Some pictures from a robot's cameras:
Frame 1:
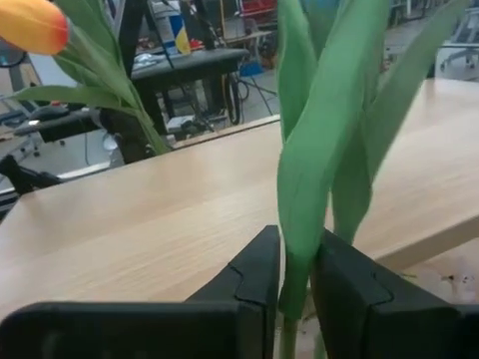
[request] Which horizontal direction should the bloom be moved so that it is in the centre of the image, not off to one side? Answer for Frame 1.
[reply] right
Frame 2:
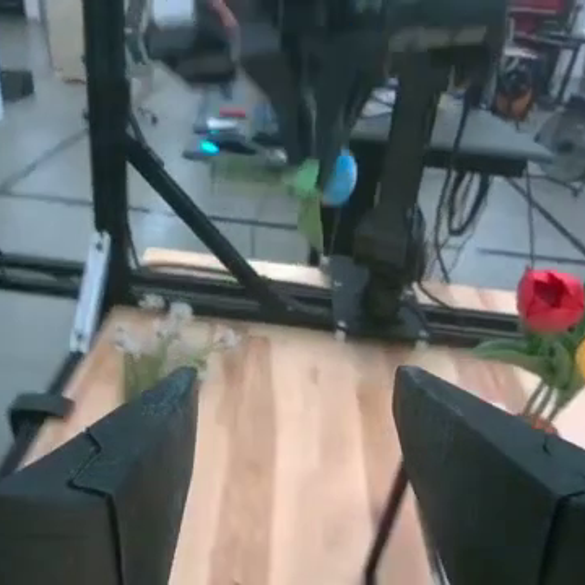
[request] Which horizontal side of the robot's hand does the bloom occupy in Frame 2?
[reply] right
